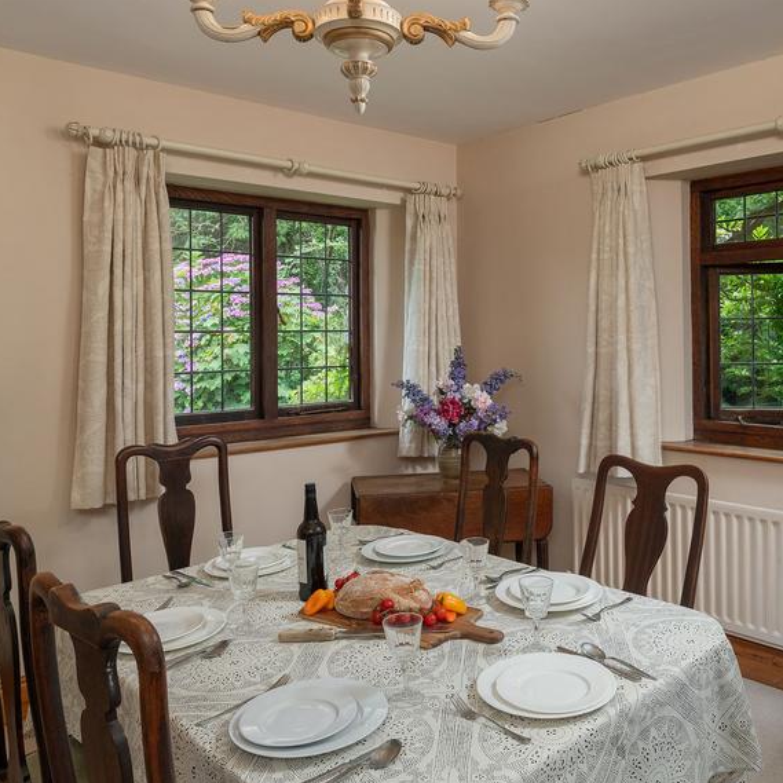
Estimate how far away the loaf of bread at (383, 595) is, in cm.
171.0
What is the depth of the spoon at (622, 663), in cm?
150.1
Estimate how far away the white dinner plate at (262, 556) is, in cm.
211.5
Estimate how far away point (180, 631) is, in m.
1.61
